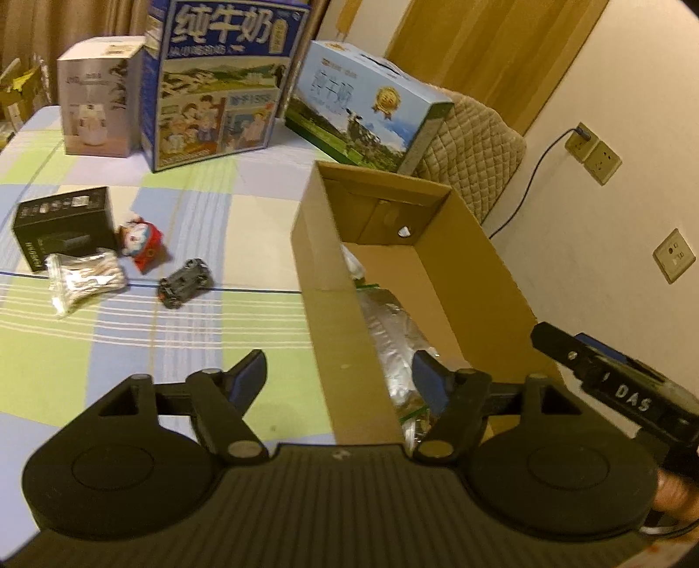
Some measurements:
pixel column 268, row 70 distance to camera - 42.6 cm.
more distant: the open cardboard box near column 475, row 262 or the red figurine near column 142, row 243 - The open cardboard box.
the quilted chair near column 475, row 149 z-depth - 75.8 cm.
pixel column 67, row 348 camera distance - 24.3 cm.
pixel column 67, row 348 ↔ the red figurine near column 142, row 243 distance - 14.7 cm.
